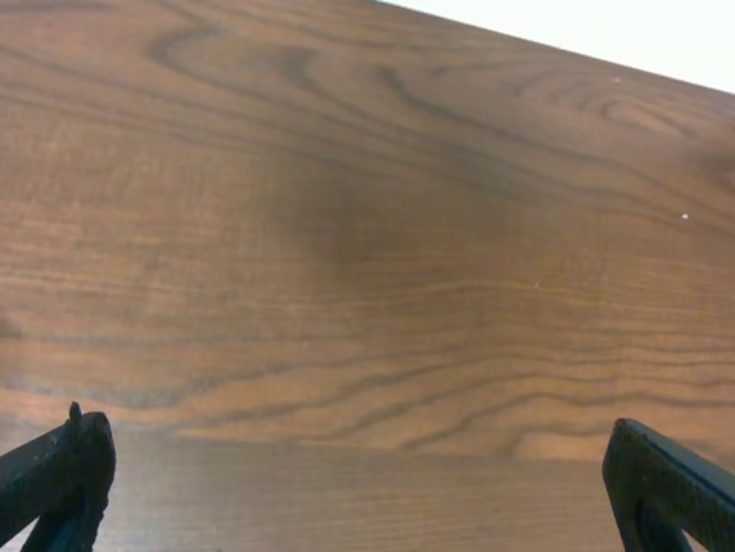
**Question:** Need depth of the surface at (665,218) from the camera. Use inches.
**Answer:** 17.1 inches.

**Question:** Let me know the depth of the surface at (420,425). Use inches.
**Answer:** 13.0 inches.

**Question:** Of the two, the surface at (415,367) and the surface at (558,49), which is closest to the camera?
**Answer:** The surface at (415,367).

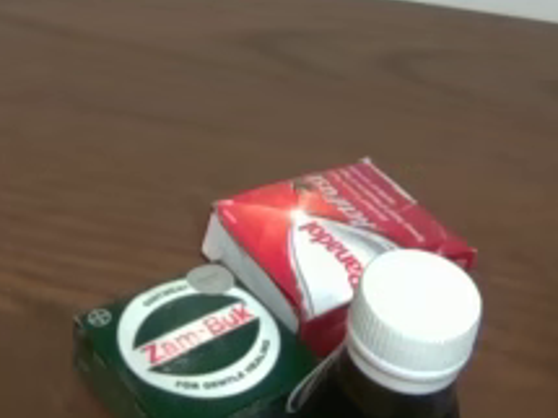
**Question:** Need depth of the surface at (471,144) from the camera. Use inches.
**Answer:** 18.3 inches.

**Question:** Let me know the depth of the surface at (439,149). Use inches.
**Answer:** 18.1 inches.

**Question:** Of the two, the surface at (320,385) and the surface at (388,66), which is closest to the camera?
**Answer:** The surface at (320,385).

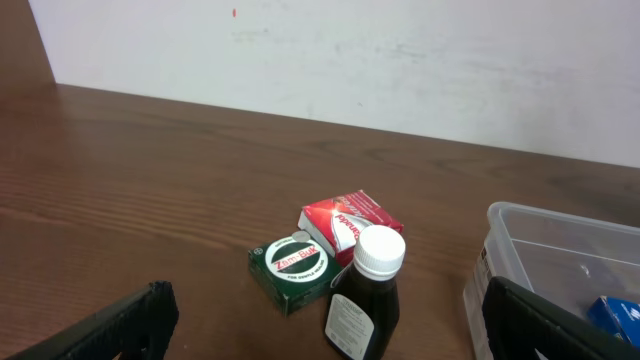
**Question:** Need depth of the surface at (521,80) from the camera. Use inches.
**Answer:** 20.9 inches.

**Question:** Let me know the depth of the surface at (111,295). Use inches.
**Answer:** 10.5 inches.

**Question:** Of the two, the surface at (161,224) and the surface at (119,152), which is closest to the camera?
**Answer:** The surface at (161,224).

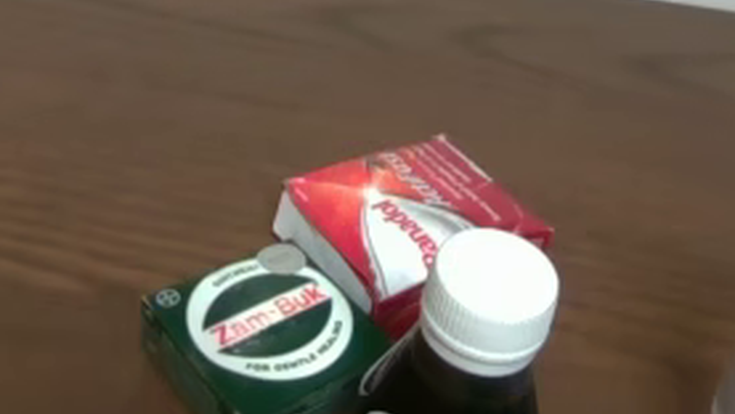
**Question:** Need depth of the surface at (497,367) from the camera. Use inches.
**Answer:** 8.0 inches.

**Question:** Let me know the depth of the surface at (112,195). Use inches.
**Answer:** 14.6 inches.

**Question:** Of the two, the surface at (539,306) and the surface at (545,362), which is closest to the camera?
**Answer:** The surface at (539,306).

